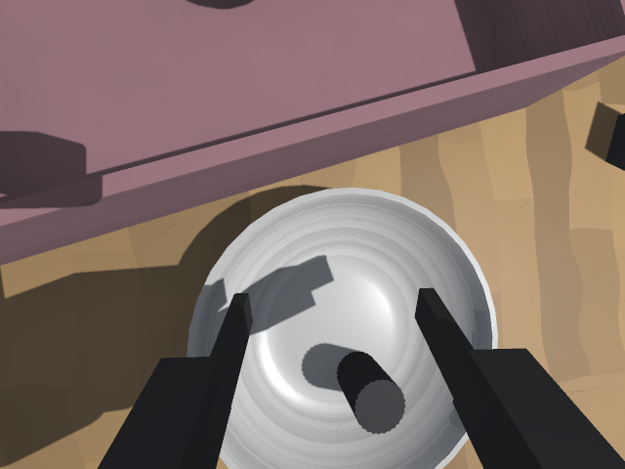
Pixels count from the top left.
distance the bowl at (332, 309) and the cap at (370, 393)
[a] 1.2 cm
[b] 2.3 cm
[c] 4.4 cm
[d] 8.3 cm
[c] 4.4 cm

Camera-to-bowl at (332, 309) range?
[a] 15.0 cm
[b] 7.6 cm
[a] 15.0 cm

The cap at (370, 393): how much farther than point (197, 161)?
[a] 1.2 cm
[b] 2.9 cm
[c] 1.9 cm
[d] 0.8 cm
[b] 2.9 cm

